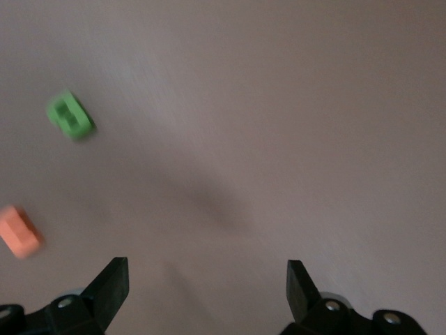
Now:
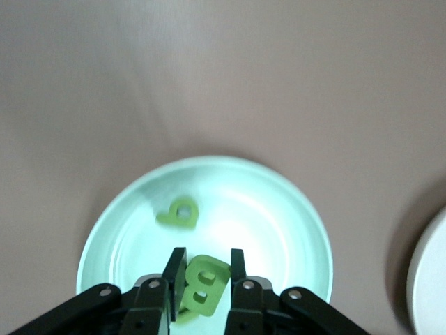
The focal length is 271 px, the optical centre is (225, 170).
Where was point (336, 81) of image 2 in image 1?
[348, 235]
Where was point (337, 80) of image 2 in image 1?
[348, 234]
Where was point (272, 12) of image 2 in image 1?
[259, 203]
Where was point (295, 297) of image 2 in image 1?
on the gripper
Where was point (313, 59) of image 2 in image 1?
[317, 226]
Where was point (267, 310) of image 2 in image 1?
on the gripper
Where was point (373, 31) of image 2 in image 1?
[364, 172]
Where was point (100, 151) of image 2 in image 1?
out of view
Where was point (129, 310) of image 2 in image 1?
on the gripper
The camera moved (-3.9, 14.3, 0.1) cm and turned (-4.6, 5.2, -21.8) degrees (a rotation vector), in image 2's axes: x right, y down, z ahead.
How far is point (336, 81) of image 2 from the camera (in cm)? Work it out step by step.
In image 1: (348, 235)
Lens distortion: small
Without the rotation = (348, 235) rotated by (4.6, -5.2, 21.8) degrees = (291, 245)
Disparity in y = 245 − 81 = 164 px
Pixels from centre = 245 − 170 = 75 px
Depth = (focal length × move down − pixels from centre × move ahead) / disparity = (271 × 14.3 − 75 × 0.1) / 164 = (3875.3 − 7.5) / 164 = 3867.8 / 164 = 23.6 cm
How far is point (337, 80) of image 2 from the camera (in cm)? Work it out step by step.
In image 1: (348, 234)
Lens distortion: small
Without the rotation = (348, 234) rotated by (4.6, -5.2, 21.8) degrees = (291, 245)
Disparity in y = 245 − 80 = 165 px
Pixels from centre = 245 − 170 = 75 px
Depth = (focal length × move down − pixels from centre × move ahead) / disparity = (271 × 14.3 − 75 × 0.1) / 165 = (3875.3 − 7.5) / 165 = 3867.8 / 165 = 23.4 cm
